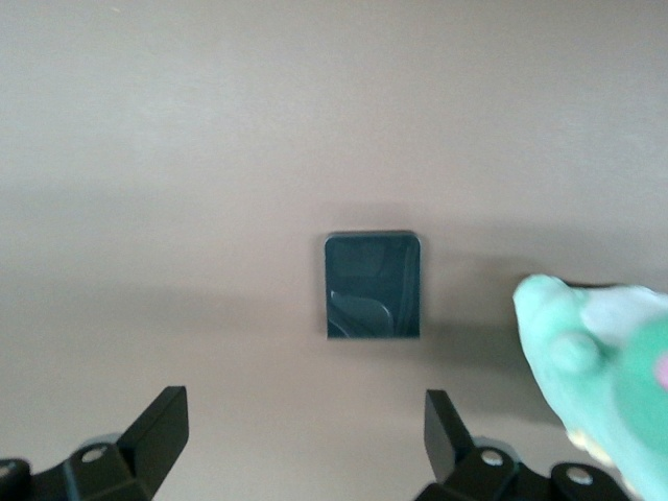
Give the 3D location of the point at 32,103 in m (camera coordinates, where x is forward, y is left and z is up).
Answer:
(0.309, 0.235, 0.115)

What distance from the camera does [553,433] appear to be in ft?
1.096

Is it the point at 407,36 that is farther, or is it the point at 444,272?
the point at 444,272

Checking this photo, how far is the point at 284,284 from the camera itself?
12.77 inches

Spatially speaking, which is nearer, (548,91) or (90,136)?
(548,91)

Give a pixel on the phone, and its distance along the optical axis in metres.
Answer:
(372, 284), 0.317 metres

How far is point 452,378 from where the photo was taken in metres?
0.330

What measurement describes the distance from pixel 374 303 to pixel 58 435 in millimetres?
314

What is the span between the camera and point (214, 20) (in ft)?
0.949

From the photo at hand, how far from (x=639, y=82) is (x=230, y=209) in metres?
0.309

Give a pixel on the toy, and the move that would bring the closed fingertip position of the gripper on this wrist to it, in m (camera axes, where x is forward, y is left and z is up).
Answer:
[605,376], offset (0.047, -0.153, -0.006)

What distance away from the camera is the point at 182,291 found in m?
0.331

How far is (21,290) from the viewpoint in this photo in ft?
1.118

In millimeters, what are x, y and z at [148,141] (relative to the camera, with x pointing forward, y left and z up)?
(309, 145, 85)

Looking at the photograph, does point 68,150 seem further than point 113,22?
Yes

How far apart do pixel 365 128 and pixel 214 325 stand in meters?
0.199

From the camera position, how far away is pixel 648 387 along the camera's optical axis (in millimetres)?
180

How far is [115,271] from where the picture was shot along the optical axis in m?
0.332

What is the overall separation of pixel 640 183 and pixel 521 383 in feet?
0.579
